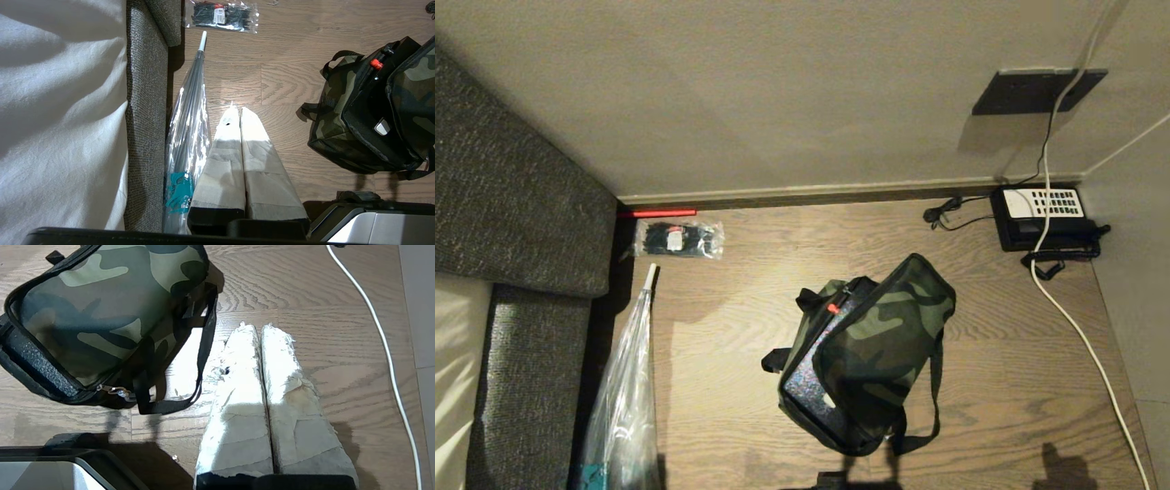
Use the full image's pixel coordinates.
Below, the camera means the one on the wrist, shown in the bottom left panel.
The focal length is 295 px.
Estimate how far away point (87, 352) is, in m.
0.476
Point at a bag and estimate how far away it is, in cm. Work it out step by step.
Position in the image: (112, 296)
Edge pixels: (21, 284), (216, 320)
Apparent size = √((216 − 21)² + (320 − 284)²) = 198 px
Physical size ≈ 34.9 cm
Depth = focal length × physical size ÷ apparent size = 295 × 34.9 ÷ 198 = 52.0 cm
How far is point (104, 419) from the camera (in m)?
0.627
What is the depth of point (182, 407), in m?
0.610
